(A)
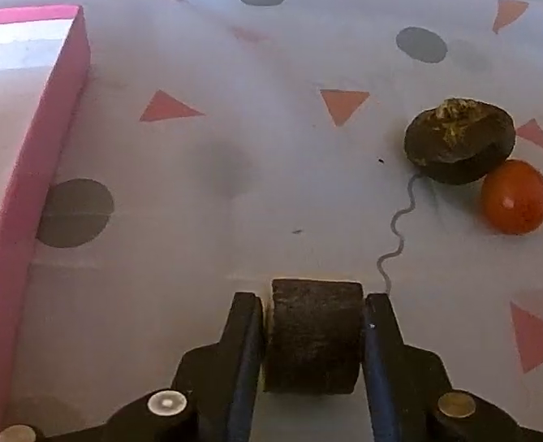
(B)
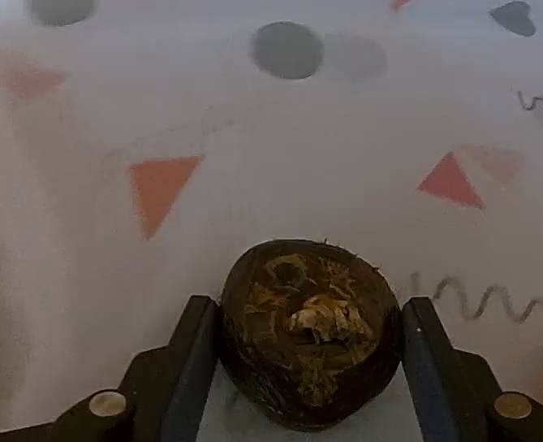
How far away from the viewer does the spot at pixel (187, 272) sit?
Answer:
The range from the camera to the spot at pixel (187, 272) is 14.1 cm.
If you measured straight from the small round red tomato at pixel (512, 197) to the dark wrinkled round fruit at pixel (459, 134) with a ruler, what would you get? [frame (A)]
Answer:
Straight-line distance, the small round red tomato at pixel (512, 197) to the dark wrinkled round fruit at pixel (459, 134): 3.1 cm.
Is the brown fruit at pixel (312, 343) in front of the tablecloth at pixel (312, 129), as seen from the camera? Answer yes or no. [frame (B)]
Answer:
Yes
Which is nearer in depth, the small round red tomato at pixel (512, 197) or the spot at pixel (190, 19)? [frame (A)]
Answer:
From the camera's viewpoint, the closer of the small round red tomato at pixel (512, 197) and the spot at pixel (190, 19) is the small round red tomato at pixel (512, 197).
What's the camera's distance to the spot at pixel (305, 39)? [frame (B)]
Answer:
The spot at pixel (305, 39) appears at a camera distance of 20.3 cm.
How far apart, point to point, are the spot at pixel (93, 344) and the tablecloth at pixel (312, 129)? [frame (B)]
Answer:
As the crow flies, the spot at pixel (93, 344) to the tablecloth at pixel (312, 129) is 10.7 cm.
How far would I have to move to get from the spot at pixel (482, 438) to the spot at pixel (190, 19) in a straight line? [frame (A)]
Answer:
Straight-line distance, the spot at pixel (482, 438) to the spot at pixel (190, 19): 23.7 cm.
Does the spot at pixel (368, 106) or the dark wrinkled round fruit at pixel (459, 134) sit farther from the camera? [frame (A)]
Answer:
Of the spot at pixel (368, 106) and the dark wrinkled round fruit at pixel (459, 134), the one farther from the camera is the spot at pixel (368, 106).
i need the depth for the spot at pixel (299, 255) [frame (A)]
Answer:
The spot at pixel (299, 255) lies at roughly 16.4 cm from the camera.
